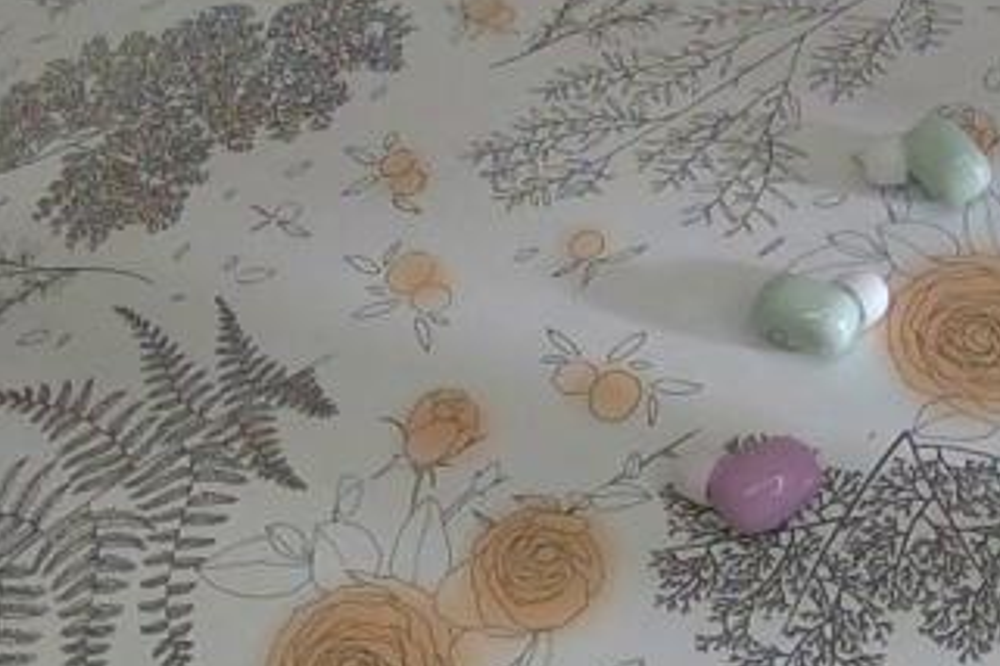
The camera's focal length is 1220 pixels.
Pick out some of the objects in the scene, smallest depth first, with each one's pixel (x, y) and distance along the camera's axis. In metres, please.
- purple earbud: [761, 487], 0.232 m
- mint green earbud: [808, 315], 0.254 m
- mint green earbud: [939, 157], 0.271 m

